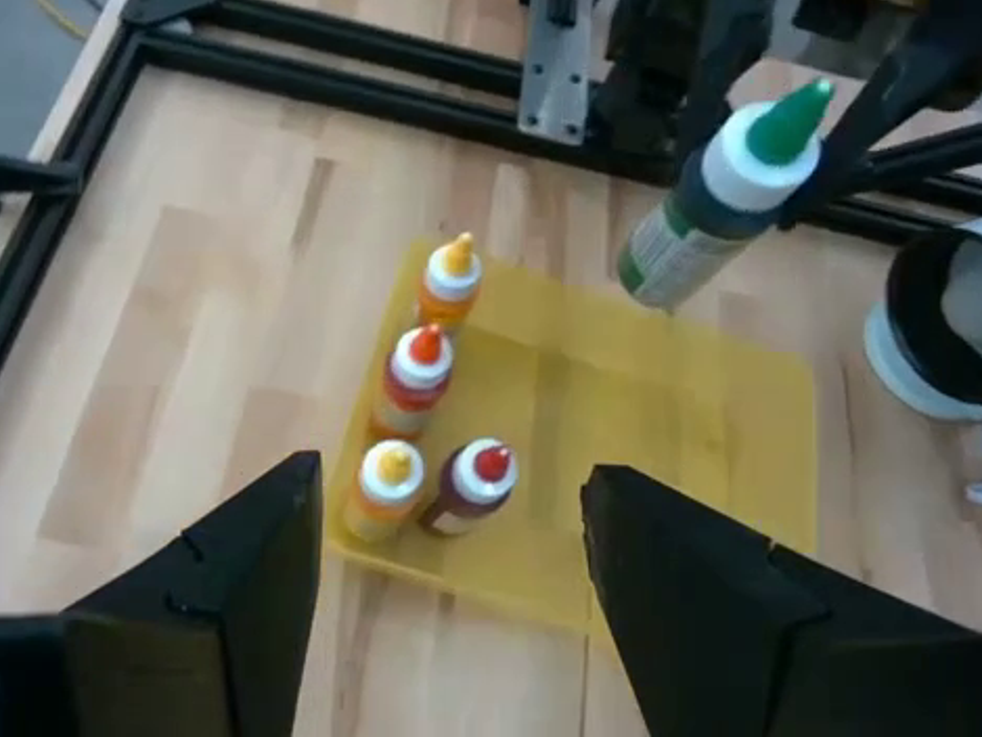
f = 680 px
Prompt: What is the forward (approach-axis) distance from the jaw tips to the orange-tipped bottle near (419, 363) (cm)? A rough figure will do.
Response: 21 cm or so.

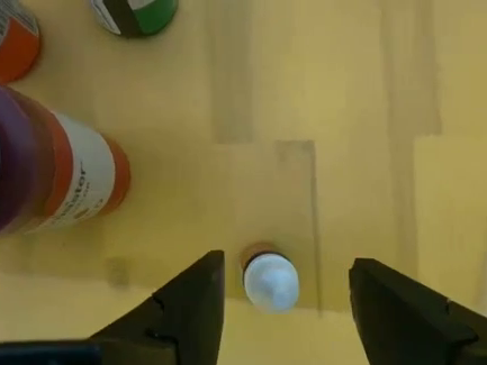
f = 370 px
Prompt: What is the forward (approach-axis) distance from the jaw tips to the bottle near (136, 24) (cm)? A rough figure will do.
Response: 6 cm or so.

